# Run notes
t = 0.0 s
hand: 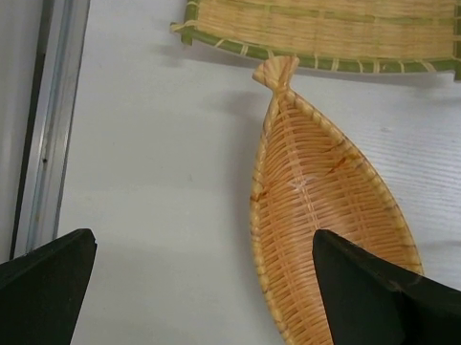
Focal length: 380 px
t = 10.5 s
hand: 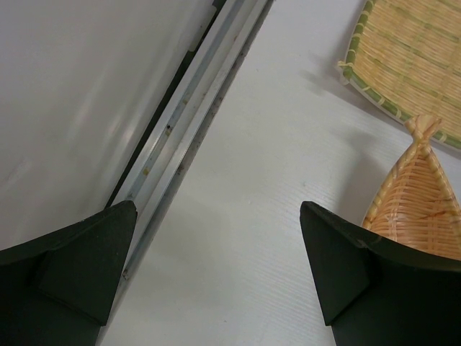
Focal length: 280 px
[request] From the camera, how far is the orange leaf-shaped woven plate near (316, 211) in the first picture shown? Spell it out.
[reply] twenty-eight centimetres
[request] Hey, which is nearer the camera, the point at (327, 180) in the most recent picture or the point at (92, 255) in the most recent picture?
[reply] the point at (92, 255) in the most recent picture
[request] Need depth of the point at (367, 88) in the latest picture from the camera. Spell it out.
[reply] twenty-five centimetres
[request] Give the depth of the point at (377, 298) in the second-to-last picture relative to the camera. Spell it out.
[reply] nine centimetres
